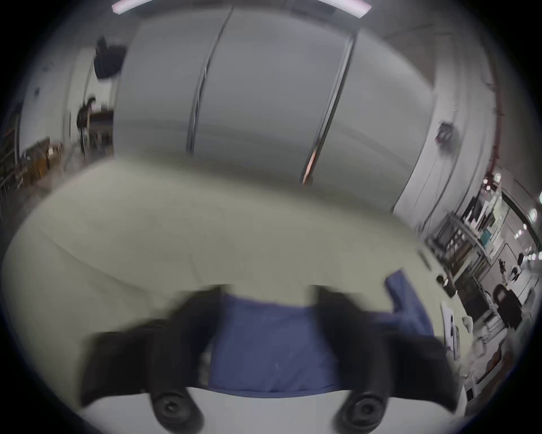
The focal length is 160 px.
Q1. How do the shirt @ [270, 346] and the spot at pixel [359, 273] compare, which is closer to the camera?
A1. shirt @ [270, 346]

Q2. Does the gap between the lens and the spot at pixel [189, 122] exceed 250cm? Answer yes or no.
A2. no

